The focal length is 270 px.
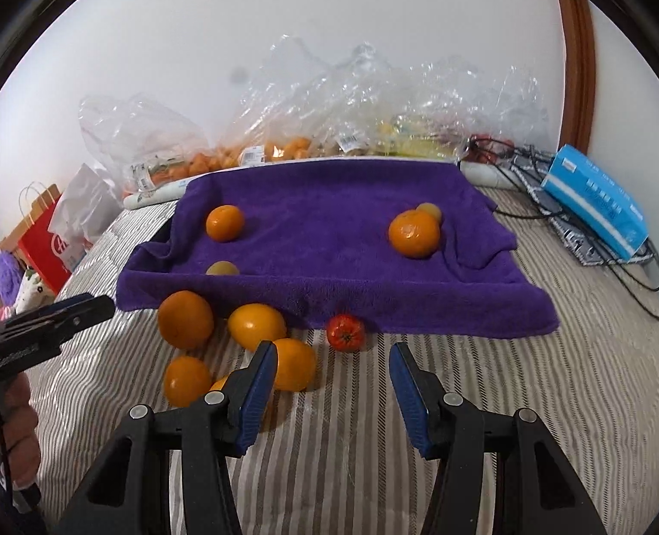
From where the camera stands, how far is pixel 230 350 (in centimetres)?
17.4

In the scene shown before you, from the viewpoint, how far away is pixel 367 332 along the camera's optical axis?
0.173 m

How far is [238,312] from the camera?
0.165 m

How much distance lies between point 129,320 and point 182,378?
0.131 meters

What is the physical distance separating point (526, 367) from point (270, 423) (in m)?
0.170

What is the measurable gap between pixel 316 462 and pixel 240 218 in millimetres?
227

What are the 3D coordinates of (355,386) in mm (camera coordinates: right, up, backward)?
(15, -70, -146)

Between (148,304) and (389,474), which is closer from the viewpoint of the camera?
(389,474)

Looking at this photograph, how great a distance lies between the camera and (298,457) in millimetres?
116

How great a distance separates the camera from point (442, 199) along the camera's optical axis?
26.6 centimetres

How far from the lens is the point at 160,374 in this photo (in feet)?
0.526

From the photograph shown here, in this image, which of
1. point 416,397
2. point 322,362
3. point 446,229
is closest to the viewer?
point 416,397

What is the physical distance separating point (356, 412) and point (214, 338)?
0.117 metres

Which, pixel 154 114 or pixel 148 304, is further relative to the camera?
pixel 154 114

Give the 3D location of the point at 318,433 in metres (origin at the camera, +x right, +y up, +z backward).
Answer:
(-0.006, -0.092, -0.127)

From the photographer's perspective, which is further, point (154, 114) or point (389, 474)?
point (154, 114)

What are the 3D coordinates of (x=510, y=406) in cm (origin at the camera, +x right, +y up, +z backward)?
(11.0, -8.3, -11.7)

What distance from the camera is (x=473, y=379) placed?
5.38 inches

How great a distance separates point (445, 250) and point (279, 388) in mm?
168

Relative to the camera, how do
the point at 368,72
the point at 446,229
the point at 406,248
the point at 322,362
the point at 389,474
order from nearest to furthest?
the point at 389,474, the point at 322,362, the point at 406,248, the point at 446,229, the point at 368,72

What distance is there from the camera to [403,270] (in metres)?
0.204

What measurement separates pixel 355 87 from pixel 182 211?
1.022 ft

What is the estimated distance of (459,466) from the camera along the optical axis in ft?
0.149
